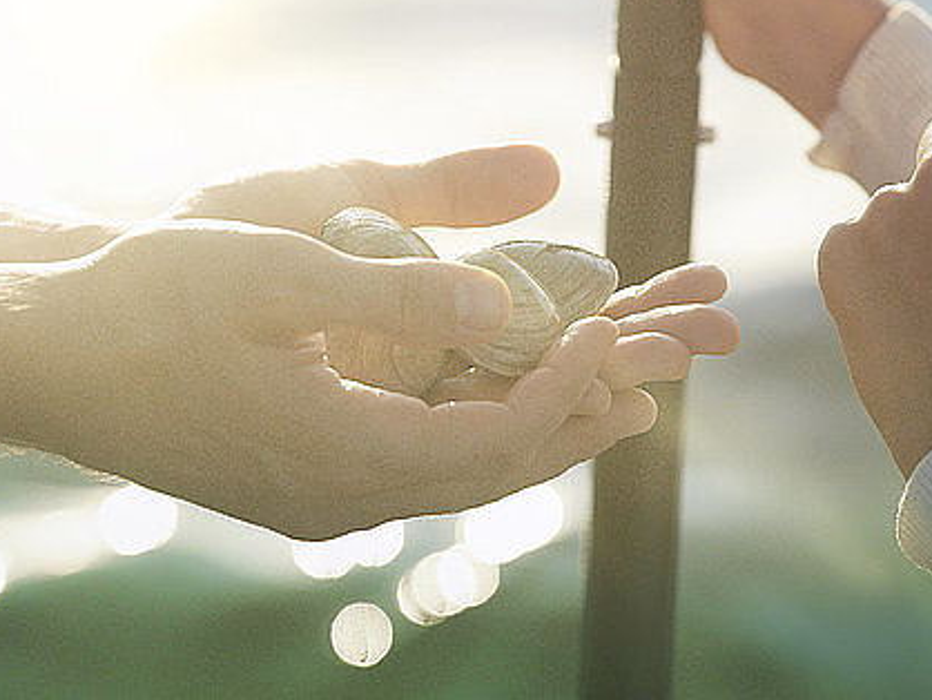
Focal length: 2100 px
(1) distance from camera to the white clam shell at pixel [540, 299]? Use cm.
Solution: 56.1 cm
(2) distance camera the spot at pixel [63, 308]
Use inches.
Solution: 19.8 in
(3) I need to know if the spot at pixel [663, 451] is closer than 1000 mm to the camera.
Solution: Yep
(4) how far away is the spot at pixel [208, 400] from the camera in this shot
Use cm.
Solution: 50.2 cm
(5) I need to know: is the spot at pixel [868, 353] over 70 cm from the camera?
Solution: Nope
